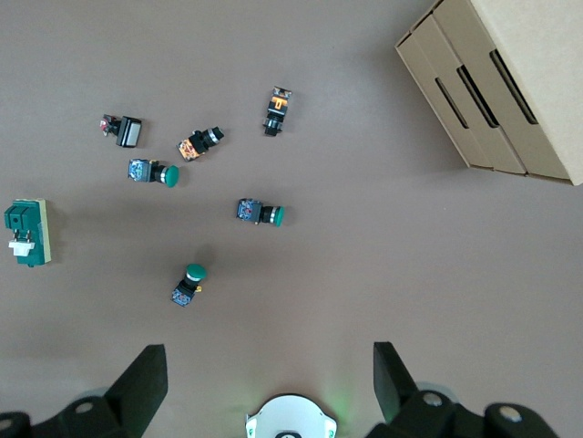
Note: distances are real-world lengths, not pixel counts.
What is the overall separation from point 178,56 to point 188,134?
128 mm

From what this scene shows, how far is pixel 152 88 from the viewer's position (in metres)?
0.599

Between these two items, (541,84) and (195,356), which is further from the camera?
(195,356)

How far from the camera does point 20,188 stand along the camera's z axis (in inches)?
25.42

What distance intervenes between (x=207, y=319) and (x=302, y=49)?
52.4cm

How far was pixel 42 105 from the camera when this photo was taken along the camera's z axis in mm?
611

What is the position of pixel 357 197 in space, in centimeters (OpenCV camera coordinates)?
(11.3, -4.1, 62.8)

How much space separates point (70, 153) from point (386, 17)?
1.939 ft

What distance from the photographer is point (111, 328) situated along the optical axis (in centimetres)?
70.6

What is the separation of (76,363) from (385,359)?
0.808m

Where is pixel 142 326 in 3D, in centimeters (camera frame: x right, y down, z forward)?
(-30.3, 21.1, 70.2)

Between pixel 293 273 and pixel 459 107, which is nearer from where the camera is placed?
pixel 459 107

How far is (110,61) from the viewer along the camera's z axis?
59.1cm

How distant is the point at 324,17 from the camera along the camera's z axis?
565mm

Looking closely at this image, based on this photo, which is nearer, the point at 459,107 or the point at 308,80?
the point at 459,107

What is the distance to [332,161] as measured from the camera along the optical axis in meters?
0.616

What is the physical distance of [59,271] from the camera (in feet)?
2.235

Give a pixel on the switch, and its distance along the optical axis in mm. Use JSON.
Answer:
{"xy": [27, 234], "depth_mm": 621}
